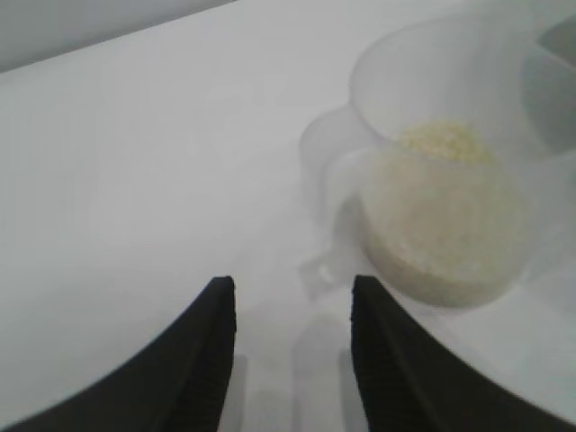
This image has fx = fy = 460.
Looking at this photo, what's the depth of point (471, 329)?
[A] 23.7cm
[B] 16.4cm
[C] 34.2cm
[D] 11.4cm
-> B
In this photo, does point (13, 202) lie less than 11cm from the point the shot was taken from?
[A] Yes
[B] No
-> B
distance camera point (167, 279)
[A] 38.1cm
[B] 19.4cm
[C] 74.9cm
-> B
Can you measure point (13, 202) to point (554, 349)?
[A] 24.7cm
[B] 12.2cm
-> A
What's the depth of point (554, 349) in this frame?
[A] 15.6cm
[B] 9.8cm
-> A
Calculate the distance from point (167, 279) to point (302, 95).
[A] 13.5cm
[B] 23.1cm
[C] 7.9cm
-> A
